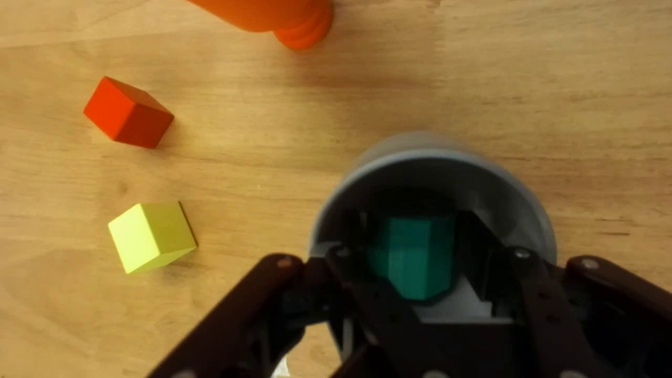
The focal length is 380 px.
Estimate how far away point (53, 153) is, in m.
0.29
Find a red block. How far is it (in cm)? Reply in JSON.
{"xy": [129, 113], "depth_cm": 22.8}
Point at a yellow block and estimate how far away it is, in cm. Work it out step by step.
Pixel: (153, 239)
Endpoints: (139, 203), (164, 265)
Apparent size = sqrt((164 - 139)**2 + (265 - 203)**2) = 67 px
Physical size ~ 4.1 cm
Depth = focal length * physical size / apparent size = 380 * 4.1 / 67 = 23.3 cm
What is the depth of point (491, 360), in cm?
8.4
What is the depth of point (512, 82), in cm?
19.4
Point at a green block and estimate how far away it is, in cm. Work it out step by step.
Pixel: (412, 258)
Endpoints: (412, 217), (412, 300)
Apparent size = 300 - 217 = 83 px
Physical size ~ 3.4 cm
Depth = focal length * physical size / apparent size = 380 * 3.4 / 83 = 15.6 cm
